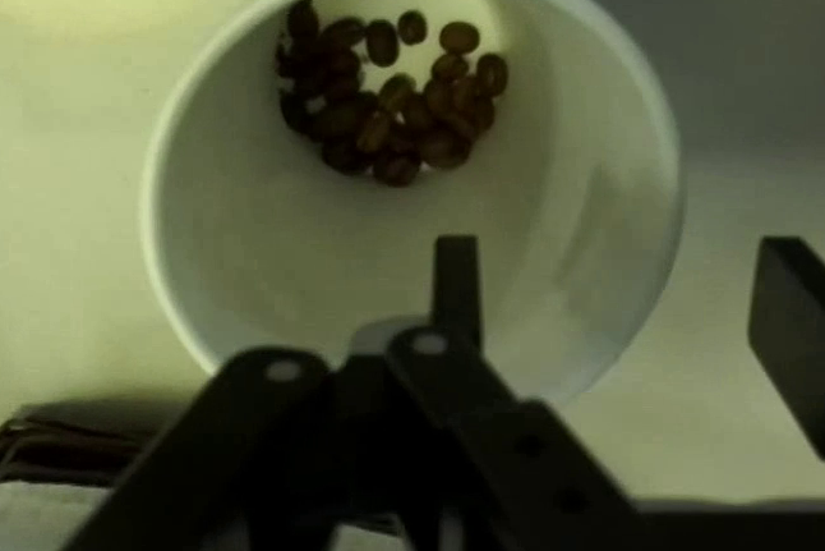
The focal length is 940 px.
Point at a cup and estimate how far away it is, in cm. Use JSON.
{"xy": [220, 235], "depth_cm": 18.2}
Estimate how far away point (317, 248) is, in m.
0.218
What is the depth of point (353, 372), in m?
0.128
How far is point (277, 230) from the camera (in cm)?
20.9
